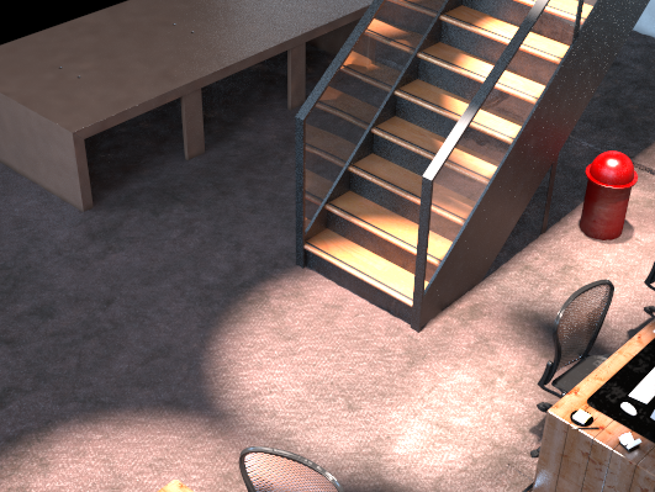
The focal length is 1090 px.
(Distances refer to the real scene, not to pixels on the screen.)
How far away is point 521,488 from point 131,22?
585 centimetres

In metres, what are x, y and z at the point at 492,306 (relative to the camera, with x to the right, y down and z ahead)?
(1.23, 0.45, 8.04)

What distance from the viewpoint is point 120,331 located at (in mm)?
7757

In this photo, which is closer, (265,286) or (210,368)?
(210,368)

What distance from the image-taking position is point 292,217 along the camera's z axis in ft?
29.4

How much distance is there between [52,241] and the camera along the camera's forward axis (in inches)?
340

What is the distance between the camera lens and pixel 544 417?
7087 mm

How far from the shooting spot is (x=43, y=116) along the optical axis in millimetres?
8732

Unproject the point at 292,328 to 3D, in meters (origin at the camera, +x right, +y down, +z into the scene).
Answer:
(-0.24, 0.59, 7.81)

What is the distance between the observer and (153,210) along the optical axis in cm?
902

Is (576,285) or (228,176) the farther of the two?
(228,176)

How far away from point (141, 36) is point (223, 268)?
2718 mm

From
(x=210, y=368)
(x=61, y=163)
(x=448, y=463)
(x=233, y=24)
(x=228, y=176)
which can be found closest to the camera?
(x=448, y=463)

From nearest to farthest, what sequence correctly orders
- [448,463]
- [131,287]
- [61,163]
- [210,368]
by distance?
[448,463] < [210,368] < [131,287] < [61,163]

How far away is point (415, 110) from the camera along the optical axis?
838 centimetres

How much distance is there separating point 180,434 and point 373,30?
317 centimetres

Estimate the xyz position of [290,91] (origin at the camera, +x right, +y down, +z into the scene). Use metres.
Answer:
(-0.34, -1.44, 10.32)

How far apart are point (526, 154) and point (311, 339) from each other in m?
2.08

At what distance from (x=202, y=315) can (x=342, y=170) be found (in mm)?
1525

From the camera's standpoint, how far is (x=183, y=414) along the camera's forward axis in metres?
7.08

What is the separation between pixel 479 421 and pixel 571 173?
334 cm

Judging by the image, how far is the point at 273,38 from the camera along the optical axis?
32.8 feet

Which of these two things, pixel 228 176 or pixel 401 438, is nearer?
pixel 401 438
